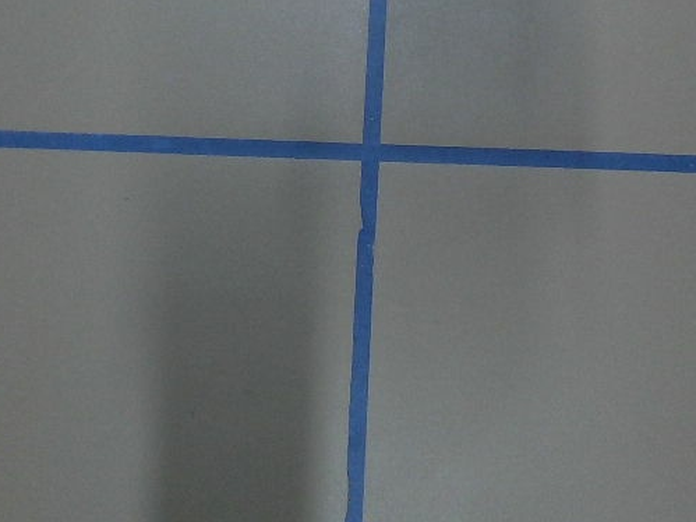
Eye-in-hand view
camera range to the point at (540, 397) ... 35.8 cm
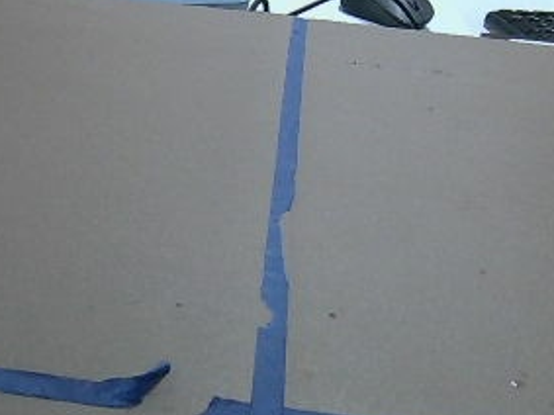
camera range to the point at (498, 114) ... 51.5 cm
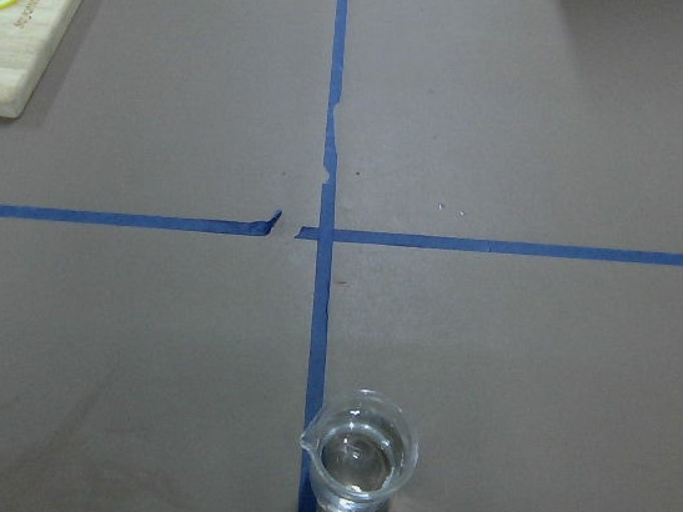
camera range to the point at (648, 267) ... 40.5 cm
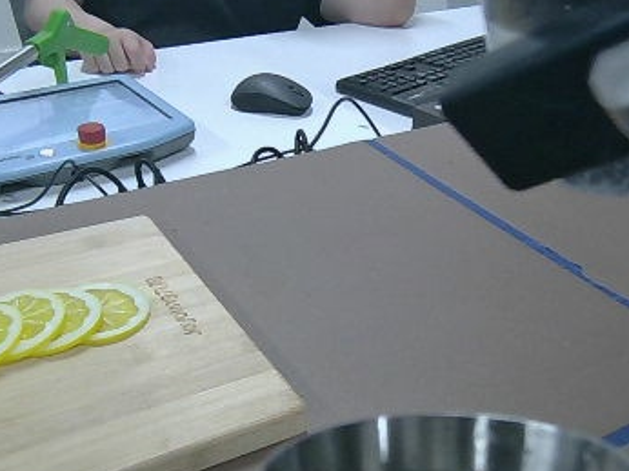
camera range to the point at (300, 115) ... 111.1 cm
